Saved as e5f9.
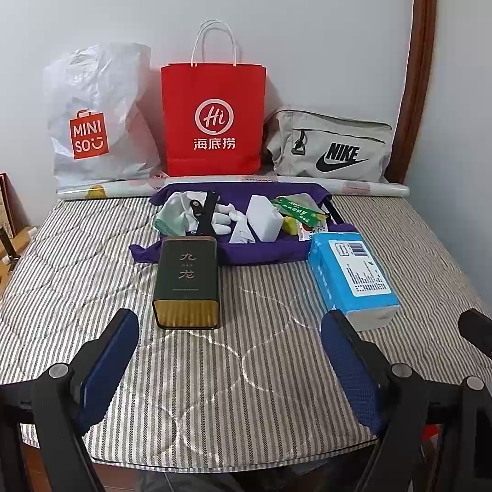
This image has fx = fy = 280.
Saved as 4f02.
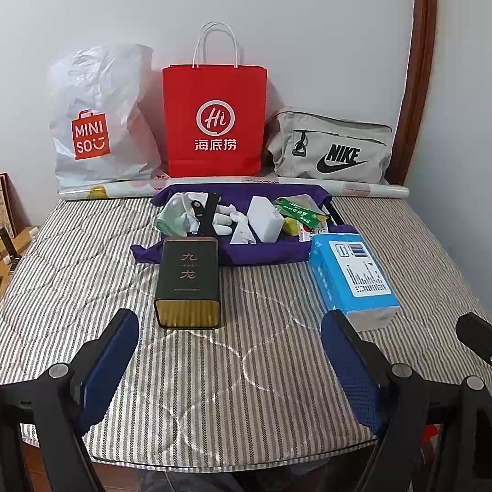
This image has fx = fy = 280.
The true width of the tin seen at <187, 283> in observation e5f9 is 3.0 inches.
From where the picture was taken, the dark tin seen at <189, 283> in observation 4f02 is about 13.4 inches away.
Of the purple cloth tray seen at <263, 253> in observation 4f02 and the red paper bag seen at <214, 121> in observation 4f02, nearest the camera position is the purple cloth tray.
